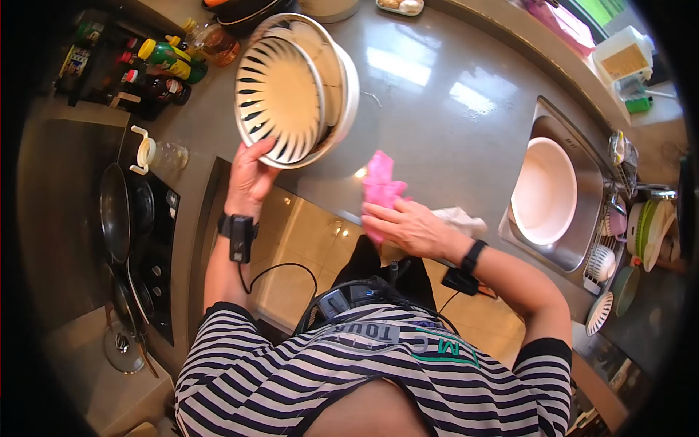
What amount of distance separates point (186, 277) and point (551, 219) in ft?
3.91

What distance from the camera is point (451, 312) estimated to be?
1.28 m

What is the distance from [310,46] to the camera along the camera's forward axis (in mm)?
214

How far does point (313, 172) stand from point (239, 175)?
17.7cm

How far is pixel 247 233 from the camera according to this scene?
28.4cm

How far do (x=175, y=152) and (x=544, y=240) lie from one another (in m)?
1.06

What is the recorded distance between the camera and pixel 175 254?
514mm

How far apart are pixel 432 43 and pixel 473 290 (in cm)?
75.2

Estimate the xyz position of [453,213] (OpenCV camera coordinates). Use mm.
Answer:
(189, 7, 401)

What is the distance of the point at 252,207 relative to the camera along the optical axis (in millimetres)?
321

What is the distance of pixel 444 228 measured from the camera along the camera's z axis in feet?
1.19

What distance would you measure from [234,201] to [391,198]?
269 mm

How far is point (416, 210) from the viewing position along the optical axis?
1.258 feet

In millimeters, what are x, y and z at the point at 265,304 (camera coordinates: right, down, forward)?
(-620, 655, 1360)

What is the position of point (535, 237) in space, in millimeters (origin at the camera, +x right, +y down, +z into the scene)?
(527, 81, 492)

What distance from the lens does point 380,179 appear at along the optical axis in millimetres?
417

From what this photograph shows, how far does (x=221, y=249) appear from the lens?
0.972 ft
